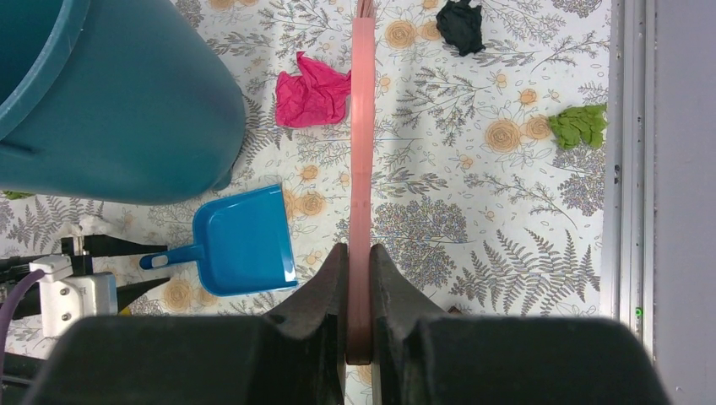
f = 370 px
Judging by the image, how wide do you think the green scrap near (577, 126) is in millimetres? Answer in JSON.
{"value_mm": 59}
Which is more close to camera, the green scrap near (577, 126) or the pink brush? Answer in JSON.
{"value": "pink brush"}
